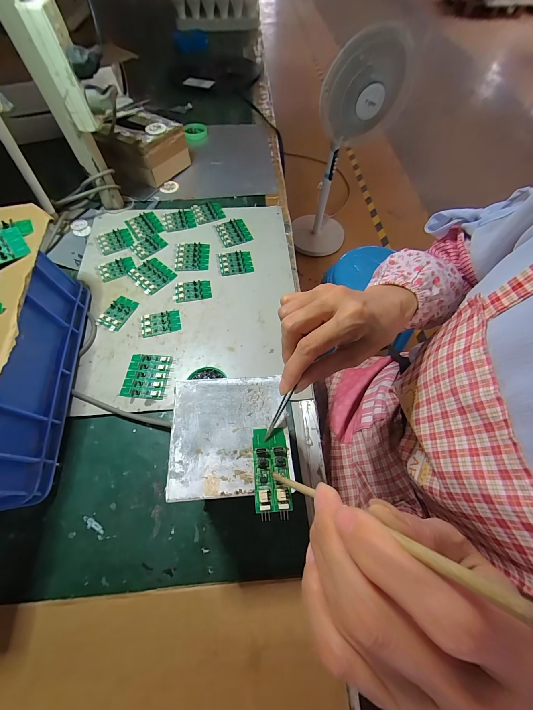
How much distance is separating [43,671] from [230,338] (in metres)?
0.408

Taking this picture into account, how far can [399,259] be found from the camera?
0.310m

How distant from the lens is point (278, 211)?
59.5 centimetres

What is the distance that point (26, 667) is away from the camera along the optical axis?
259 mm

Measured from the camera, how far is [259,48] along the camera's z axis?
3.607 feet

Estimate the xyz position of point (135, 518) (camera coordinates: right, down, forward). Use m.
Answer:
(-0.161, 0.200, 0.330)

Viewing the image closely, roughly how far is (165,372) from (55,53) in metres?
0.470

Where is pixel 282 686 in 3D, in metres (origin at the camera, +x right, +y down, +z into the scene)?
(0.015, 0.313, 0.255)

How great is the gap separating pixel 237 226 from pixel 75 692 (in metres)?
0.675

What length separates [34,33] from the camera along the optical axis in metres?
0.358

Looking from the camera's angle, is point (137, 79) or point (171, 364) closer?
point (171, 364)

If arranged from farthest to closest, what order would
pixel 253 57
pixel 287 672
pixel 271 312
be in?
pixel 253 57
pixel 271 312
pixel 287 672

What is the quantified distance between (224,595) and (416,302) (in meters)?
0.367

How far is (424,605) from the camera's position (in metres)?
0.076

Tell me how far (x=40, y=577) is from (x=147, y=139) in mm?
748

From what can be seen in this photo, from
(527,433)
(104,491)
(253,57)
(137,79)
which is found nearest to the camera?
(527,433)

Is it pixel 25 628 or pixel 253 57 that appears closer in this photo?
pixel 25 628

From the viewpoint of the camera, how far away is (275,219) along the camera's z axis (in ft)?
1.921

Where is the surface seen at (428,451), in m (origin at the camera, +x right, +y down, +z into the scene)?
(0.149, 0.089, 0.248)

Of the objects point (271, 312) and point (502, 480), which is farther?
point (271, 312)

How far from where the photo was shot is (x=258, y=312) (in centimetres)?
46.7

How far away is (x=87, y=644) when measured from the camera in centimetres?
26.8

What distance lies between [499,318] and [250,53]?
60.20 inches
